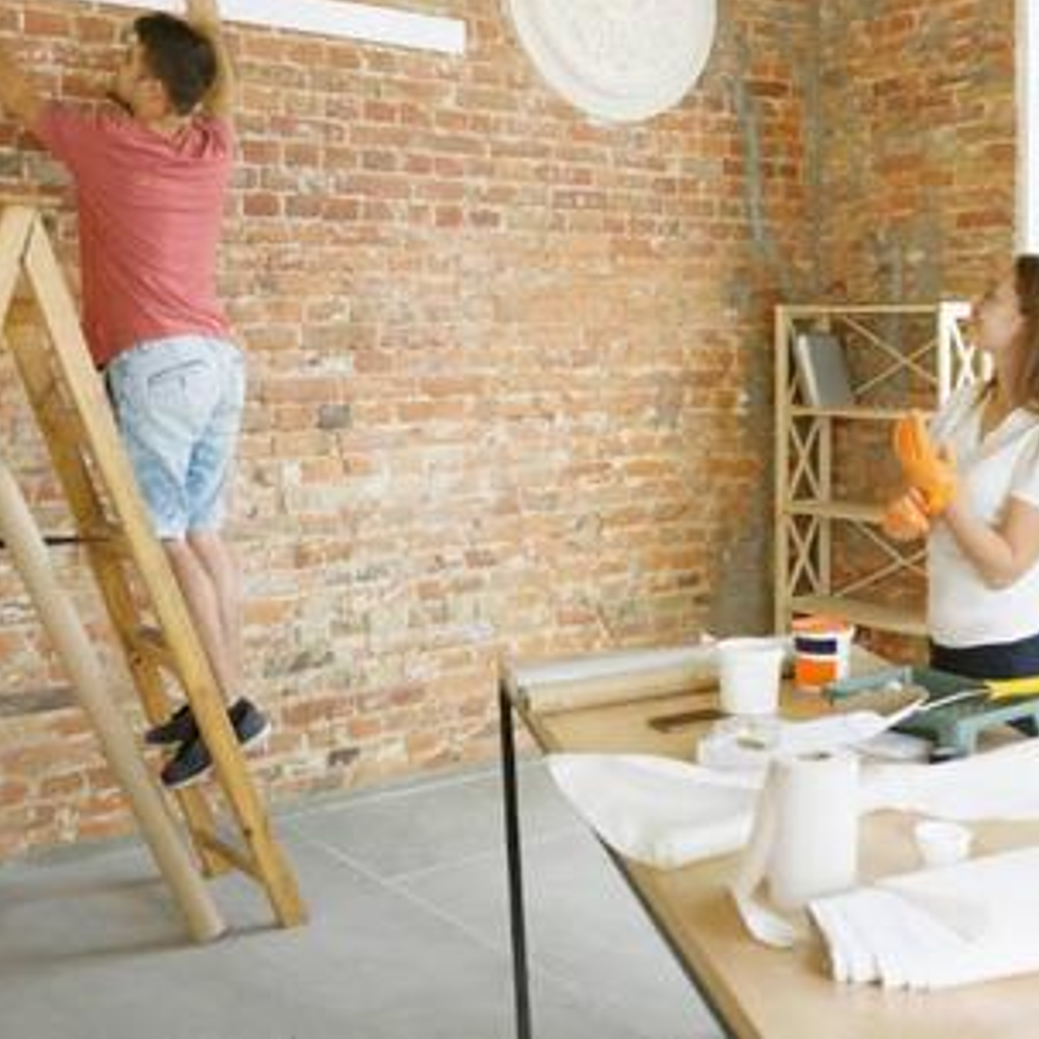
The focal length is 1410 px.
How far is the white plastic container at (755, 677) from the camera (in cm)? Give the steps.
Endpoints: (750, 637), (750, 717)
True size ≈ 13.2 cm
Size in the image = 717 - 637 = 80 px
Distance from the camera = focal length × true size / size in the image = 1410 × 13.2 / 80 = 232.7 cm
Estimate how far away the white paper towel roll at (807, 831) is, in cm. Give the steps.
Endpoints: (812, 753), (805, 910)
True size ≈ 16.9 cm
Size in the image = √((812 - 805)² + (910 - 753)²) = 157 px
Distance from the camera = focal length × true size / size in the image = 1410 × 16.9 / 157 = 151.8 cm
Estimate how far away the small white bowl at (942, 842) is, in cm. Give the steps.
Endpoints: (912, 836), (973, 836)
True size ≈ 7.0 cm
Size in the image = 973 - 912 = 61 px
Distance from the camera = focal length × true size / size in the image = 1410 × 7.0 / 61 = 161.8 cm
